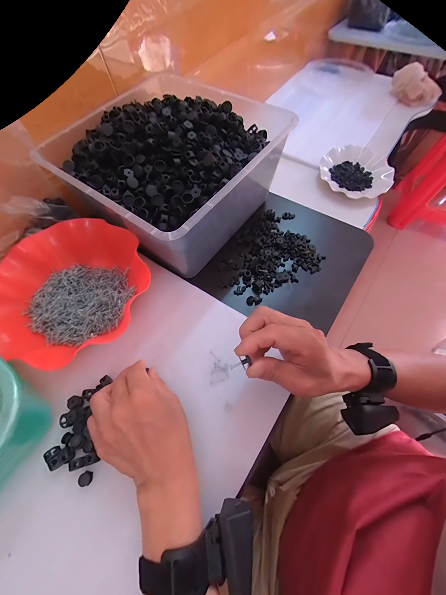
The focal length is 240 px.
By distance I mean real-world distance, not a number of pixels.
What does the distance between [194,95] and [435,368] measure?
575mm

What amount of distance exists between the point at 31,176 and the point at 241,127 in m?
0.331

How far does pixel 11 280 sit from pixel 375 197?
788 millimetres

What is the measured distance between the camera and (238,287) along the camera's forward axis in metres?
0.392

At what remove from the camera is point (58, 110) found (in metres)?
0.362

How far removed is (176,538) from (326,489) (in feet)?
0.734

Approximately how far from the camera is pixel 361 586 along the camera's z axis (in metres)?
0.217

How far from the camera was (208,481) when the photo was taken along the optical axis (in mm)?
271

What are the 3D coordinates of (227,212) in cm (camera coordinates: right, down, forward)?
(0.6, -12.7, 35.4)

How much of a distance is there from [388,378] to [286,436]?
244mm

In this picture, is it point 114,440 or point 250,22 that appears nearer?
point 114,440

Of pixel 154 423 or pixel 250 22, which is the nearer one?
pixel 154 423

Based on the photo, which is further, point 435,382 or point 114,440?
point 435,382

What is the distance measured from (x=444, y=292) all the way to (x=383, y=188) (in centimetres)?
127.6

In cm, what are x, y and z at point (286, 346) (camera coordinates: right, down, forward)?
(5.9, 4.6, 22.1)

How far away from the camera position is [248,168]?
31.0 centimetres

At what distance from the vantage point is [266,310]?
0.795 feet

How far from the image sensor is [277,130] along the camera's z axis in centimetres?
37.6

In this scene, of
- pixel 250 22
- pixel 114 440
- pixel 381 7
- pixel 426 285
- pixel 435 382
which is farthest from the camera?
pixel 426 285

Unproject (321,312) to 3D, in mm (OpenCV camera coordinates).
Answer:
(160, 24, 383)

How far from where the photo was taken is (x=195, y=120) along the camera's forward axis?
36.0cm

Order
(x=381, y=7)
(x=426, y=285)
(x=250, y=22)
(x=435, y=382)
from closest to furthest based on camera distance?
(x=435, y=382) → (x=250, y=22) → (x=381, y=7) → (x=426, y=285)

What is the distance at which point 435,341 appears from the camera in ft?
4.769
